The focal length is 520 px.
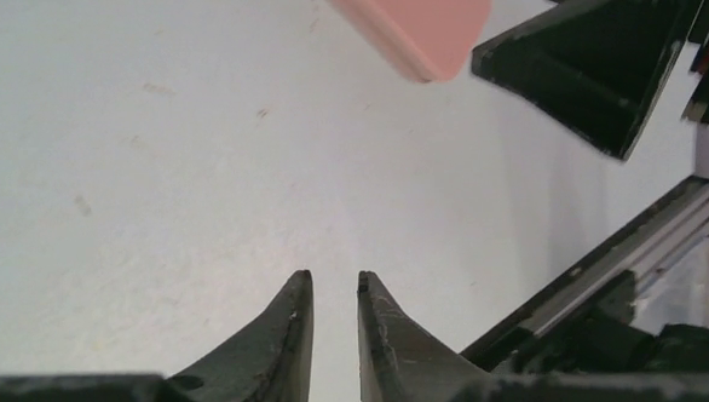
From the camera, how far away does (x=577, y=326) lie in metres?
0.526

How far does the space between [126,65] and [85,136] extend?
3.9cm

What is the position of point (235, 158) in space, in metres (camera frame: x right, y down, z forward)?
(-0.066, -0.024, 0.287)

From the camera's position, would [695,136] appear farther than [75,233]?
Yes

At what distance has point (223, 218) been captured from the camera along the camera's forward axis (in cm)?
29.0

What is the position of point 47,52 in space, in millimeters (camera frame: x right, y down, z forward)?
(-135, -65, 225)

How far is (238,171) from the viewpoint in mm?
290

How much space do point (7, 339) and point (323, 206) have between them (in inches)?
7.16

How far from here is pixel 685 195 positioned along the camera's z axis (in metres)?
0.643

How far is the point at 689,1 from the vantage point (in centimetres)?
16.4

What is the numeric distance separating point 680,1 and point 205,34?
0.205 meters

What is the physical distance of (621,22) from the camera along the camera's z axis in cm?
18.4

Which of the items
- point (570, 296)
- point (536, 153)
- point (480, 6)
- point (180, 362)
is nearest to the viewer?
point (180, 362)

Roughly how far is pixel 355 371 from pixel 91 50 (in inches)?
10.48

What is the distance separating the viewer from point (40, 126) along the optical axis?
0.752 feet

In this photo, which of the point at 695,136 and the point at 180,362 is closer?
the point at 180,362

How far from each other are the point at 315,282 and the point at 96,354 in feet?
0.440

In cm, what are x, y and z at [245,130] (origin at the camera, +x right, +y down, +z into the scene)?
(-6.1, -3.9, 28.8)

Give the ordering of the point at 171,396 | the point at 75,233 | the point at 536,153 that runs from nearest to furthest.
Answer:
the point at 171,396 < the point at 75,233 < the point at 536,153

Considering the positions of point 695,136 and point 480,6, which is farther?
point 695,136

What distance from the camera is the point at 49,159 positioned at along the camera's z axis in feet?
0.765

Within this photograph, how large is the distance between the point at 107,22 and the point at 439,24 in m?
0.184

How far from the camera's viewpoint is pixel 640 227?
59.1 centimetres
